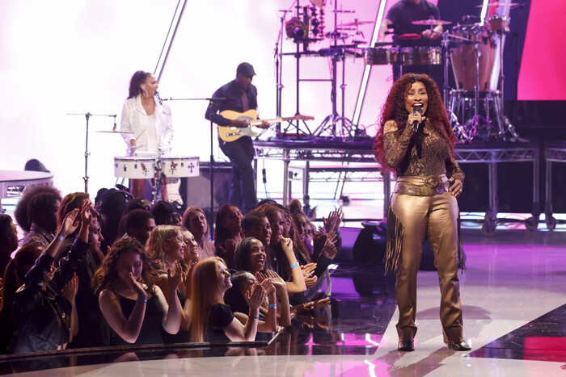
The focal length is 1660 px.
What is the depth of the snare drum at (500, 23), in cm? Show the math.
Edge pixels: (488, 23), (509, 23)
Real size ~ 24.3 cm
Apparent size = 509 - 488 = 21 px
Depth = focal length * real size / apparent size = 1660 * 24.3 / 21 = 1920.9 cm
